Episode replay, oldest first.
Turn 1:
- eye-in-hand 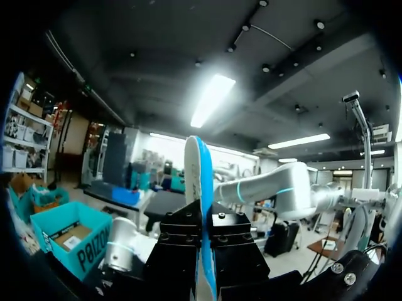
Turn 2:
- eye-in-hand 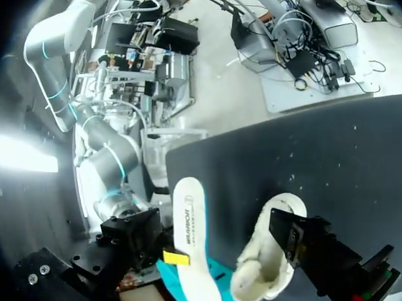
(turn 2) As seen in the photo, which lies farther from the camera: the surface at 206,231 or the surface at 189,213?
From the camera's viewpoint, the farther of the surface at 206,231 and the surface at 189,213 is the surface at 189,213.
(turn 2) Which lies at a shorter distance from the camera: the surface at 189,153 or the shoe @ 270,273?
Comparing how far the surface at 189,153 and the shoe @ 270,273 are from the camera, the nearer is the shoe @ 270,273.
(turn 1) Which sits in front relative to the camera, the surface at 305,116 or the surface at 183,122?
Between the surface at 305,116 and the surface at 183,122, the one more in the foreground is the surface at 305,116.
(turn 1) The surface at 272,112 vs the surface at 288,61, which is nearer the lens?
Of the surface at 272,112 and the surface at 288,61, the camera is closer to the surface at 288,61.
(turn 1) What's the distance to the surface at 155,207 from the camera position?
Measured from the camera, the surface at 155,207 is 1.32 m away.
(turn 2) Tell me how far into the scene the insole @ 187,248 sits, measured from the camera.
Looking through the camera, the insole @ 187,248 is about 0.18 m away.
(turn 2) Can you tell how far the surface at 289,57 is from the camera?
The depth at the surface at 289,57 is 0.70 m.
